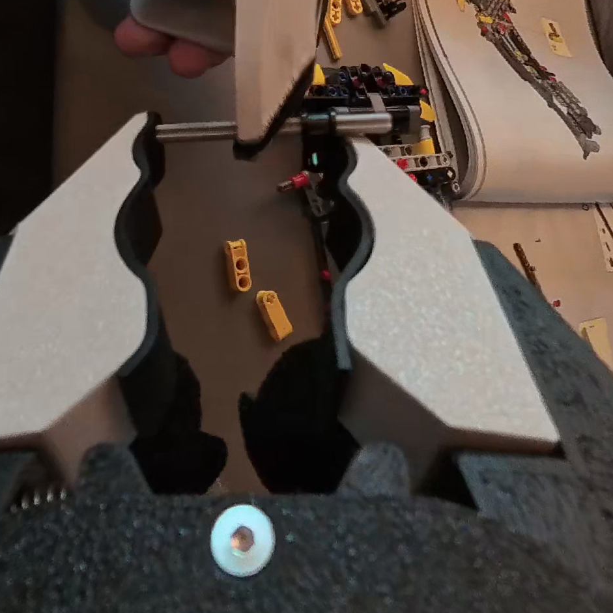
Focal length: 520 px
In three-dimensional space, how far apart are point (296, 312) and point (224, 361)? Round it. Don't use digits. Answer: Four centimetres.
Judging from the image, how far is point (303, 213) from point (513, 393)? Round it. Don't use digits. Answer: Twenty centimetres.
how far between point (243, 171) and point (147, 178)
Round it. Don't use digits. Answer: Fifteen centimetres.
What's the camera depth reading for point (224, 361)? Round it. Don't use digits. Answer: Twenty-four centimetres.
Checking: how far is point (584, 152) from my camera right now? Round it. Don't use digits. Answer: Thirty-four centimetres.
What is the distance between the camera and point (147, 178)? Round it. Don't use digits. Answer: Ten centimetres.
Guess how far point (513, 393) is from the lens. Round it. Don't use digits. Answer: Seven centimetres.
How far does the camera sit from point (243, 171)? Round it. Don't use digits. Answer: Twenty-five centimetres.
